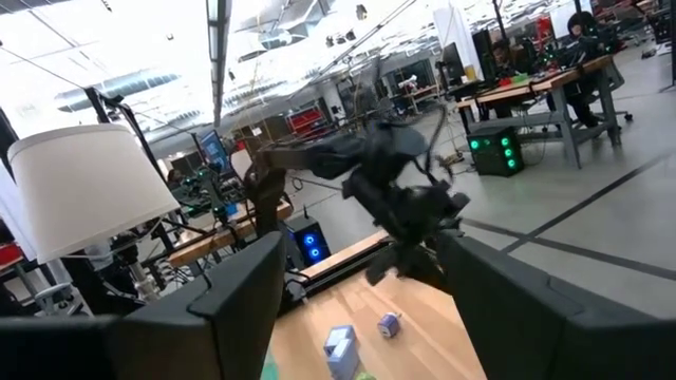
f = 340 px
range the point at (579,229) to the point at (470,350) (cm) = 212
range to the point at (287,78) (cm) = 532
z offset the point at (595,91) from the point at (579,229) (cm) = 101
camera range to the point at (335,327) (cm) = 69
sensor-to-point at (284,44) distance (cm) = 519
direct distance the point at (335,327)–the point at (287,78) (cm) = 510
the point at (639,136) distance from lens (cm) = 317
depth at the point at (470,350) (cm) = 54
